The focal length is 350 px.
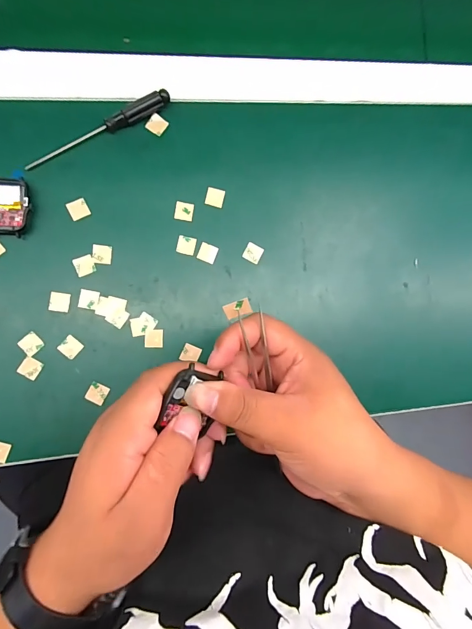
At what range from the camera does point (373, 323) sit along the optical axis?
13.05 inches

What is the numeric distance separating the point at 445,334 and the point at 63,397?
352 mm

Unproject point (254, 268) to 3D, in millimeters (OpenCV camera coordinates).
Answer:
(17, -41, 318)

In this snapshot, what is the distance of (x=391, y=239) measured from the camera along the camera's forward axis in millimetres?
343

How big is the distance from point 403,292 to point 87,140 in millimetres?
318

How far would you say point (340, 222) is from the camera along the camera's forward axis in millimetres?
342

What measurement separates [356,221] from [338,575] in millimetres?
286

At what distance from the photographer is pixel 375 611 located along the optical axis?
184mm

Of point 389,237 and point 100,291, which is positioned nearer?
point 100,291

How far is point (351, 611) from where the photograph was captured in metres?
0.186

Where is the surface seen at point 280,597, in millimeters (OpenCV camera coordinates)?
(26, 165, 205)

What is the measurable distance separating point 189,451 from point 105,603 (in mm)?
107

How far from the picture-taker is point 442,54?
138.9 centimetres

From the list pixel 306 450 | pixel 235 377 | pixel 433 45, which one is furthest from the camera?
pixel 433 45

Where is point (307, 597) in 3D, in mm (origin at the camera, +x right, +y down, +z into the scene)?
(41, 162, 201)

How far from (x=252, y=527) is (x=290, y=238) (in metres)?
0.236

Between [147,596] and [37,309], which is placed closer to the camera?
[147,596]

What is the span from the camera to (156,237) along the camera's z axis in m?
0.306

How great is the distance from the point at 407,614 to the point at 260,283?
237 millimetres

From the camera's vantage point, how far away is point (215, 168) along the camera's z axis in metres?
0.316

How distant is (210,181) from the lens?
0.316 metres

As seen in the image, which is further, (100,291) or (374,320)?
(374,320)

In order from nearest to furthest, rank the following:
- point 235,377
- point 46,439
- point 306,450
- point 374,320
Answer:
point 306,450 → point 235,377 → point 46,439 → point 374,320
